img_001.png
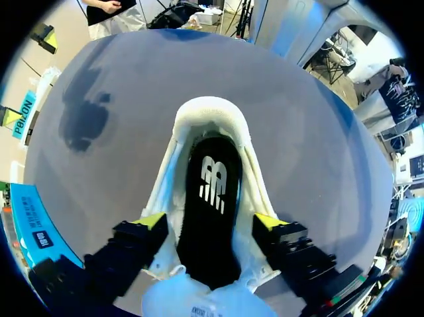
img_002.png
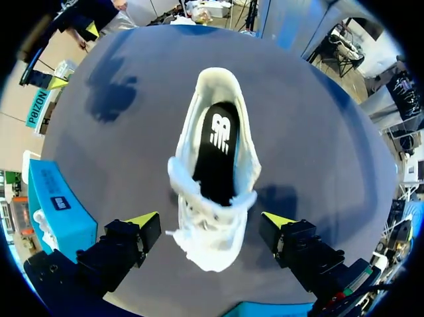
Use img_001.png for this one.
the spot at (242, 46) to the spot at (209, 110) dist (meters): 0.29
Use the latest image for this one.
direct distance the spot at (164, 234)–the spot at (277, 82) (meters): 0.39
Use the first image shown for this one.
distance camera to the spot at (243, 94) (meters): 0.21
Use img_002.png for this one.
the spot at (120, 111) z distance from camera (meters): 0.26
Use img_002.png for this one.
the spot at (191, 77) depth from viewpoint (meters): 0.26
